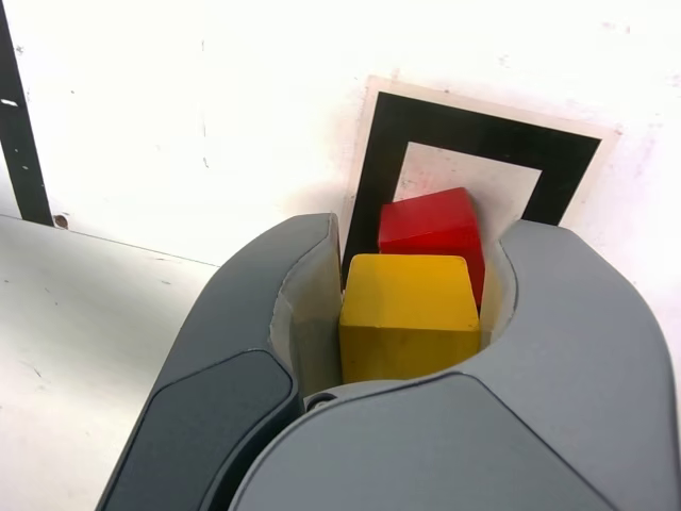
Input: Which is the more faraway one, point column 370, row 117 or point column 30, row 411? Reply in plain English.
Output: My answer is point column 30, row 411.
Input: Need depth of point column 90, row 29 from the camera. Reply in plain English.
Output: 18.3 cm or so.
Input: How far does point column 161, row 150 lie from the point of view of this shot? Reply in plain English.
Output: 20.7 cm.
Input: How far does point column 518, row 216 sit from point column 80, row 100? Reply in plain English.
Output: Just about 21.9 cm.
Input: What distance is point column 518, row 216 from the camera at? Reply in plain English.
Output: Depth: 19.8 cm.
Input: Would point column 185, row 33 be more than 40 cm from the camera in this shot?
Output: no
